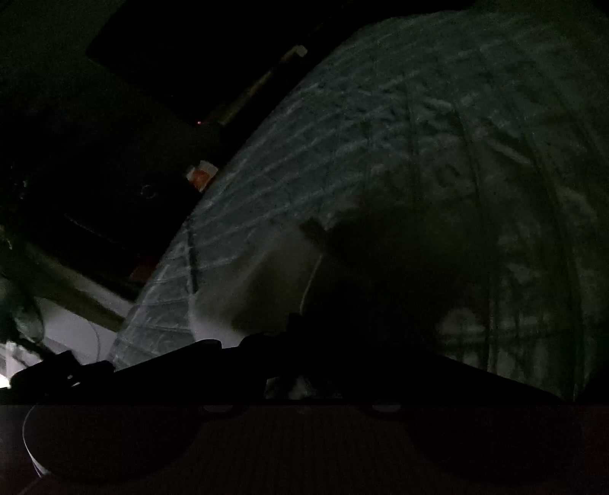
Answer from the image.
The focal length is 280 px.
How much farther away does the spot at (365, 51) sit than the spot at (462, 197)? 232mm
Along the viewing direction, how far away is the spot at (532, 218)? 127mm
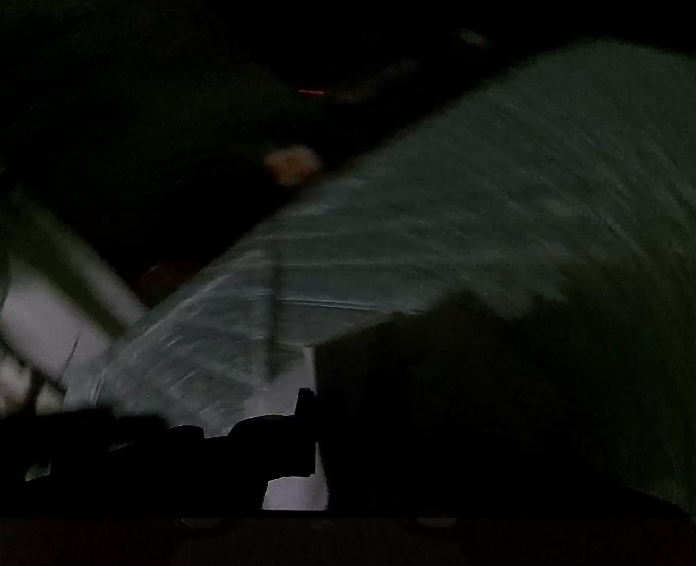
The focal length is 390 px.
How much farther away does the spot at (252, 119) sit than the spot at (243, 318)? 660mm
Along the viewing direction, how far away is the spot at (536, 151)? 336mm
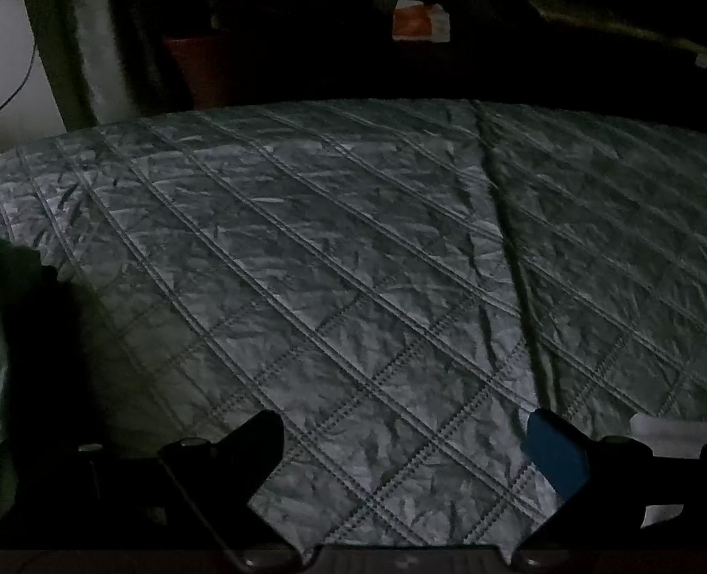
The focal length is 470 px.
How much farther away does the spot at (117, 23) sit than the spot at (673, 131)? 370mm
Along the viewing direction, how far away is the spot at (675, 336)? 280mm
